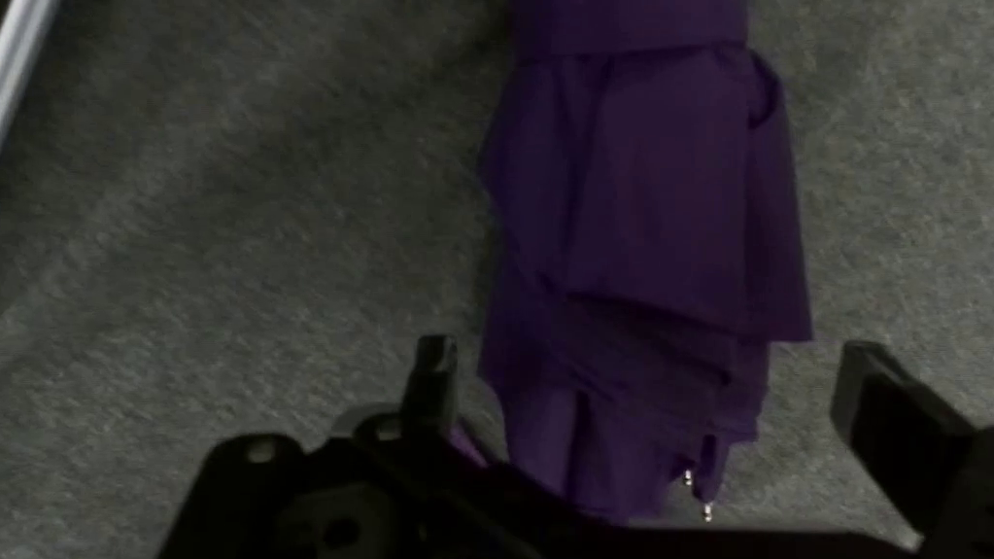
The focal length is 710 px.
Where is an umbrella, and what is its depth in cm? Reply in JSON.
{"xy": [638, 176], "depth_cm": 12.5}
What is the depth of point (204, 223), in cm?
16.6
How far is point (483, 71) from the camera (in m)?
0.17
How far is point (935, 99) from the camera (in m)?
0.20
